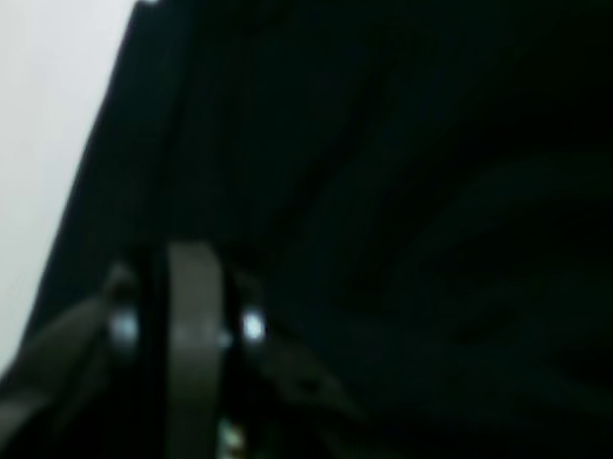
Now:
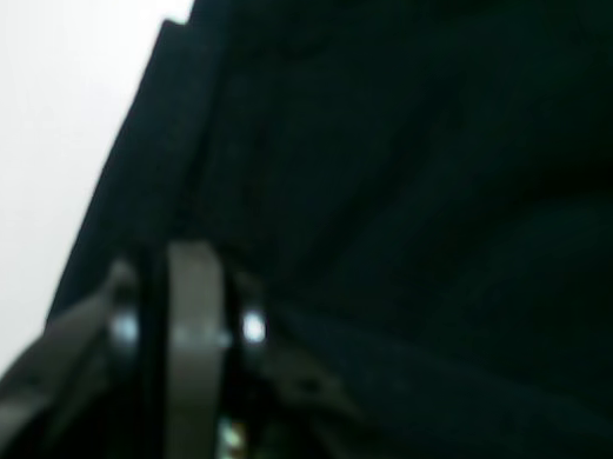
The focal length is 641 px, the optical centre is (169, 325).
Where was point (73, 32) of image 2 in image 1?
[82, 10]
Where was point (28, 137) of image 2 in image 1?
[42, 109]
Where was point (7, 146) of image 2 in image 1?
[22, 118]
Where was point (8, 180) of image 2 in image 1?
[24, 150]
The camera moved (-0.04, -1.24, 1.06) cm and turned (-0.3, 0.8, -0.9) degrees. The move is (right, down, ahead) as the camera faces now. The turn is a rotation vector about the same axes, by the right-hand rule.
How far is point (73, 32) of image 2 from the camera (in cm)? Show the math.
Same point in image 1: (82, 10)
Lens distortion: small
Corrected for the turn = (82, 10) rotated by (0.3, -0.8, 0.9) degrees = (78, 4)
Parallax in y = 4 - 32 = -28 px
Pixels from centre = 4 - 325 = -321 px
Depth = (focal length * move down - pixels from centre * move ahead) / parallax = (641 * (-1.24) - (-321) * 1.06) / (-28) = (-794.84 - (-340.26)) / (-28) = -454.58 / (-28) = 16.2 cm
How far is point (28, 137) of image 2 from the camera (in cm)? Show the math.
Same point in image 1: (42, 109)
Lens distortion: small
Corrected for the turn = (42, 109) rotated by (0.3, -0.8, 0.9) degrees = (36, 103)
Parallax in y = 103 - 137 = -34 px
Pixels from centre = 103 - 325 = -222 px
Depth = (focal length * move down - pixels from centre * move ahead) / parallax = (641 * (-1.24) - (-222) * 1.06) / (-34) = (-794.84 - (-235.32)) / (-34) = -559.52 / (-34) = 16.5 cm
